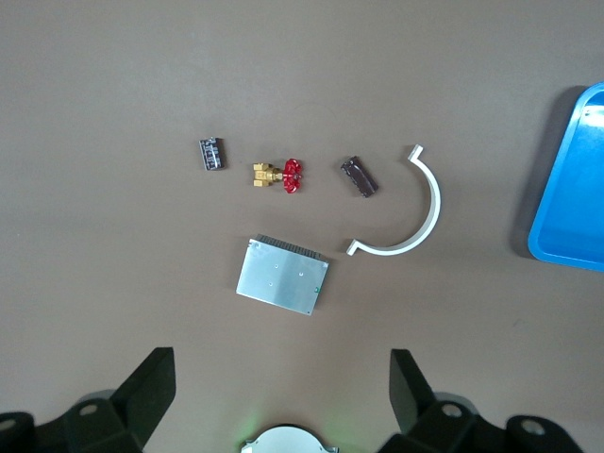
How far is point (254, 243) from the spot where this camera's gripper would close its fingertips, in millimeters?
422

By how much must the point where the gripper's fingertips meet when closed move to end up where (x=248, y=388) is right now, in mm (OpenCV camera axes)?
(-97, 238, 528)

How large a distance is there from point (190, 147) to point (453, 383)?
0.619 metres

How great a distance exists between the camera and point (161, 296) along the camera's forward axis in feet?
2.142

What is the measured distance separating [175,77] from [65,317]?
482mm

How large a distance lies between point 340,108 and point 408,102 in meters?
0.101

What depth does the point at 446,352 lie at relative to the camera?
2.127ft

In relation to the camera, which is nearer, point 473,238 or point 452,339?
point 473,238

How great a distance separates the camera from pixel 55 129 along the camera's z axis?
585mm

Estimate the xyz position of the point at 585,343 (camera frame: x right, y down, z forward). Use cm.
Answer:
(48.6, 19.5, 62.8)

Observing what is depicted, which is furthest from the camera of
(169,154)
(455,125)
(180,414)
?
(180,414)

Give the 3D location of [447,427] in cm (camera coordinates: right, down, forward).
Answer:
(3.8, 5.3, 9.7)

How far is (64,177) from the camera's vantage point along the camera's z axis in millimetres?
605

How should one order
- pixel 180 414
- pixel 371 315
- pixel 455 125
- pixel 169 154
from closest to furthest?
pixel 455 125, pixel 169 154, pixel 371 315, pixel 180 414

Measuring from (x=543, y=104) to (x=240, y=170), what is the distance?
466 mm

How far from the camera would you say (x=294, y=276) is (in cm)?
58.9

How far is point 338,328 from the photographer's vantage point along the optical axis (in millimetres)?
649

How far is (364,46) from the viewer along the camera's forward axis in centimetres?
52.7

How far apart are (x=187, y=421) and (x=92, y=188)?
0.480m

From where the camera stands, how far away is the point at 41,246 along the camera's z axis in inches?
25.24

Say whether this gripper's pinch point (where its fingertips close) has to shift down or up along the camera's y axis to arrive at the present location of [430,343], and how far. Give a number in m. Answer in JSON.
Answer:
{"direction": "down", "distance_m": 0.137}

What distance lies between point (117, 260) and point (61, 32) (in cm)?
36.4

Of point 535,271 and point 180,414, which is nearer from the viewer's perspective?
point 535,271

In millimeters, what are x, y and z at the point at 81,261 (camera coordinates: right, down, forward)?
(-396, 56, 644)

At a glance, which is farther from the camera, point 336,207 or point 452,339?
point 452,339

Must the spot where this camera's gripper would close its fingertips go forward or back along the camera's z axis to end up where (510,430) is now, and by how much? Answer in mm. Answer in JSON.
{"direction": "back", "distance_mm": 68}

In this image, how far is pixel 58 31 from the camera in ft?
1.792
